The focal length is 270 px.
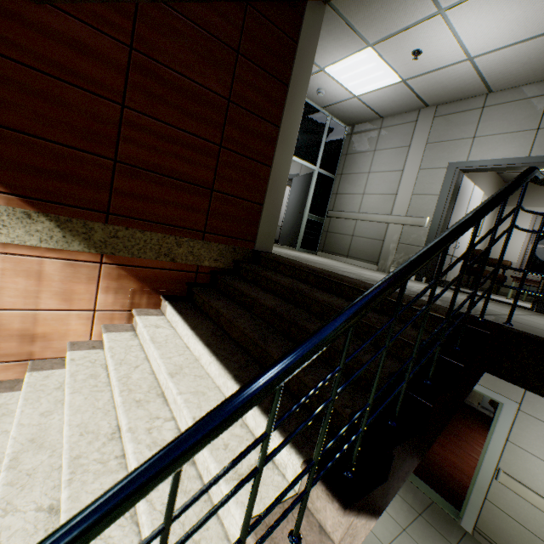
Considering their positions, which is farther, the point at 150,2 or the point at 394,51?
the point at 394,51

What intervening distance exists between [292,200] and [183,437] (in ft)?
25.4

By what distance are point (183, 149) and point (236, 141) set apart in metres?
0.66

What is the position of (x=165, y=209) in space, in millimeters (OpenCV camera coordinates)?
(-1157, -677, 2949)

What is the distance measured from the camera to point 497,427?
4.01 meters

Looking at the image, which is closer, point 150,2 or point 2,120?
point 2,120

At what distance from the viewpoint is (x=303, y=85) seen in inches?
139

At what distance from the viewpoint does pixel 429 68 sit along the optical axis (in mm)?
4238

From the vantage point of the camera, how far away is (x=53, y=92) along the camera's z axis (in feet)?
7.35

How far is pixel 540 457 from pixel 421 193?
438 cm

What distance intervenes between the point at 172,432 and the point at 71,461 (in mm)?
534

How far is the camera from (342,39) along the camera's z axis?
405cm

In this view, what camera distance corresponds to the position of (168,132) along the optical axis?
2.79 m

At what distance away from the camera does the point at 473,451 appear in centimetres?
614

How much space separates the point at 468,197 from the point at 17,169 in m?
6.87

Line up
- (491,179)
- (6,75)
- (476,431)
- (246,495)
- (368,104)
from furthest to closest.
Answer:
1. (491,179)
2. (476,431)
3. (368,104)
4. (6,75)
5. (246,495)

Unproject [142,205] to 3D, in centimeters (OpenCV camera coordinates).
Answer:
(-134, -69, 281)

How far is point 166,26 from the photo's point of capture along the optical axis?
101 inches

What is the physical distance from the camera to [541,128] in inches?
156

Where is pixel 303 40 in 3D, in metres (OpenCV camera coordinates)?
(0.39, -2.88, 3.38)

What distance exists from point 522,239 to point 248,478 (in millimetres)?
10186

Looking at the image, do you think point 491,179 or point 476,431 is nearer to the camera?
point 476,431

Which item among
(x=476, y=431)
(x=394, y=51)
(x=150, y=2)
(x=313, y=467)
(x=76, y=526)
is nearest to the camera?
(x=76, y=526)
